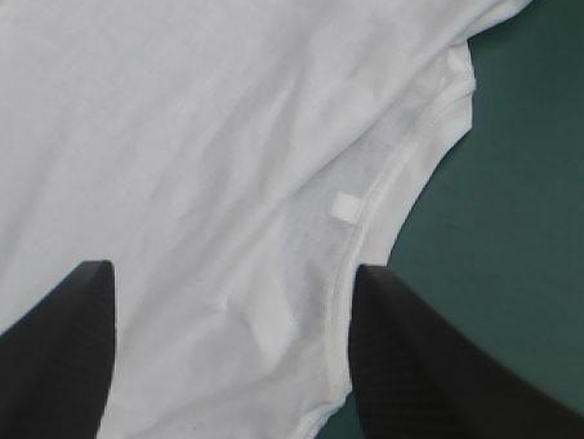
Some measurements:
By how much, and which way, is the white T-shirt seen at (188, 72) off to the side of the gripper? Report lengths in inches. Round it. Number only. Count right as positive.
-1
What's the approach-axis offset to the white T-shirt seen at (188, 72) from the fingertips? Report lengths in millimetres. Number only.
312
